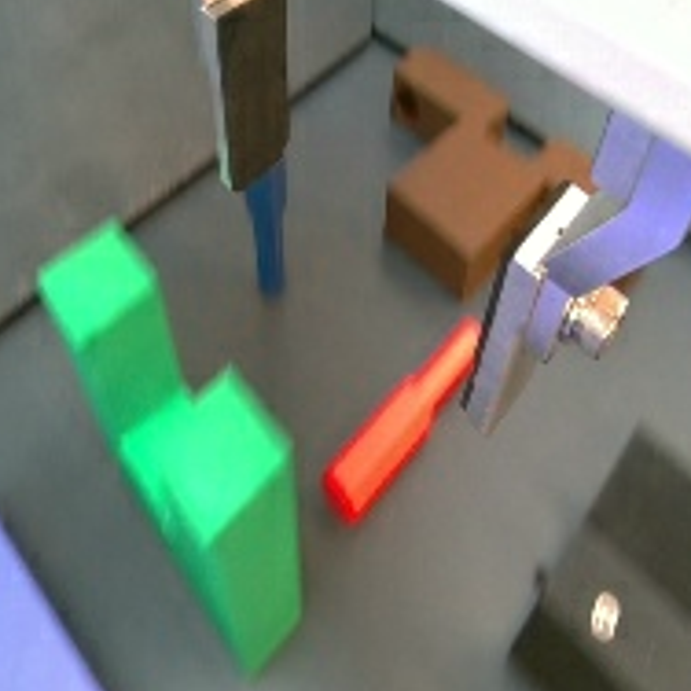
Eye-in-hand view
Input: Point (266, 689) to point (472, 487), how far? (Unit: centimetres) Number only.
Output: 11.5
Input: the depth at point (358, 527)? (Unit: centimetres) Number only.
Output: 25.9
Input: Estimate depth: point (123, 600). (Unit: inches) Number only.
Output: 9.4
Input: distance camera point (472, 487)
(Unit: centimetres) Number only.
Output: 27.1
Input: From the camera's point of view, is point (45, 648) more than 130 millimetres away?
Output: yes
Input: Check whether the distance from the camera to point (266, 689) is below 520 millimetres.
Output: yes
